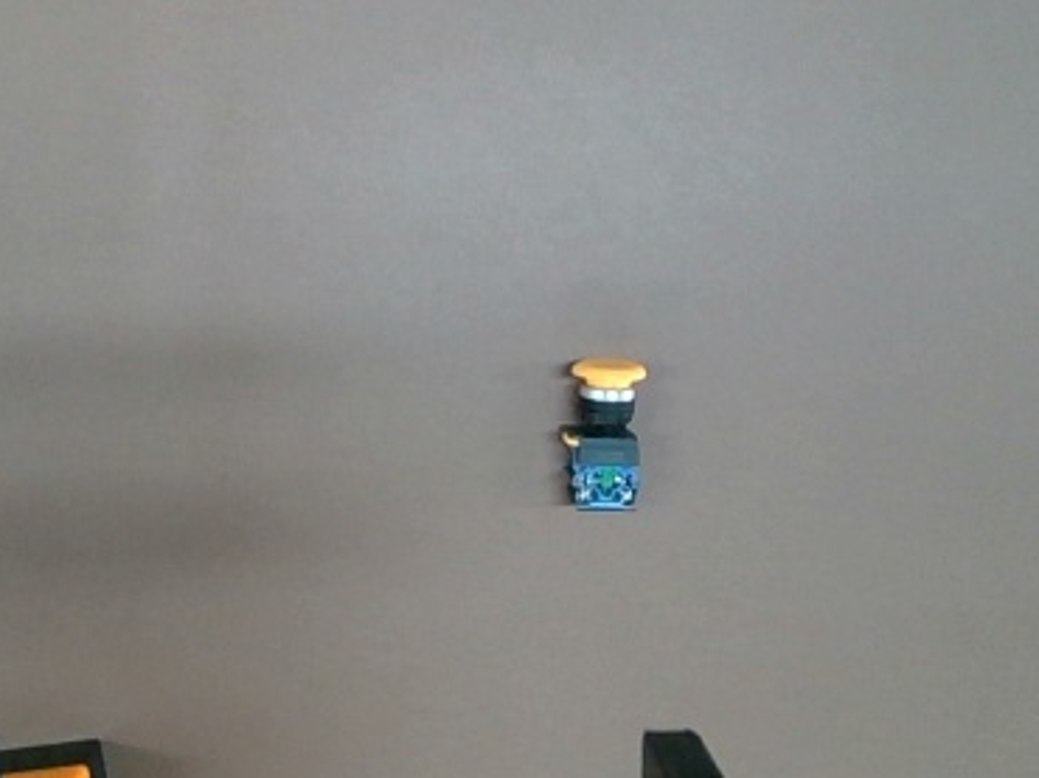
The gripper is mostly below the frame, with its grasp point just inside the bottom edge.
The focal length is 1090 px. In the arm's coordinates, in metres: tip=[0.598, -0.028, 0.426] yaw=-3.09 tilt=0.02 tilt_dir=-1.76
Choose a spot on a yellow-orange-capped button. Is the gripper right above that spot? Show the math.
Yellow-orange-capped button: at (607, 439)
Spot straight below the gripper: (362, 395)
Offset right in the image ≈ 0.129 m
Offset up in the image ≈ -0.022 m
Image right, in the arm's axes = (cos(yaw), sin(yaw)) = (cos(-3.09), sin(-3.09)) = (-0.999, -0.052)
Image up, in the arm's axes = (-sin(yaw), cos(yaw)) = (0.052, -0.999)
Move = offset right × image right + offset up × image up = 0.129 × (-0.999, -0.052) + (-0.022) × (0.052, -0.999) = (-0.130, 0.015) m
New position = tip + move = (0.598, -0.028) + (-0.130, 0.015) = (0.468, -0.013) m
Length of the move = √((-0.130)² + 0.015²) = 0.131 m
Lined up (within 0.02 m)? 0.131 ≥ 0.02, so no
